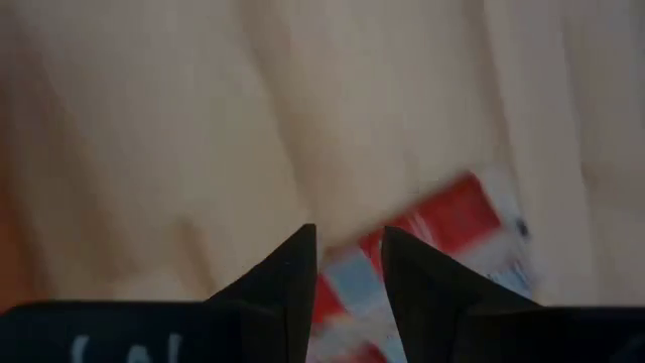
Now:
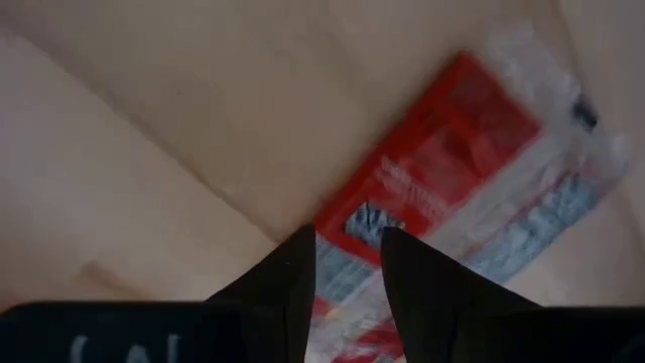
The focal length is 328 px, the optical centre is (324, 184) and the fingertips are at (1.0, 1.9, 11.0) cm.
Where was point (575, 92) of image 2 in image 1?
[517, 213]
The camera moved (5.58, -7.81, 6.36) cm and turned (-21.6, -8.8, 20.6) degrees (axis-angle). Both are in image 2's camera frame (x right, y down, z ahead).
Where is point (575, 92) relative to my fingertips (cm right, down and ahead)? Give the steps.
Same point in image 1: (517, 213)
Lens distortion: small
Corrected for the turn = (517, 213) rotated by (21.6, 8.8, -20.6) degrees = (586, -13)
Disparity in y = -13 - 92 = -105 px
Pixels from centre = -13 - 184 = -197 px
Depth = (focal length * move down - pixels from centre * move ahead) / disparity = (328 * (-7.81) - (-197) * 6.36) / (-105) = (-2561.68 - (-1252.92)) / (-105) = -1308.76 / (-105) = 12.5 cm
Right of the camera ~ 9.7 cm
Down from the camera ~ -3.6 cm
From the fingertips = (right, down, depth) - fingertips = (9.7, -3.6, 12.5) - (1.0, 1.9, 11.0) = (8.7, -5.5, 1.5) cm
If I closed now, would that point be between the fingertips? no
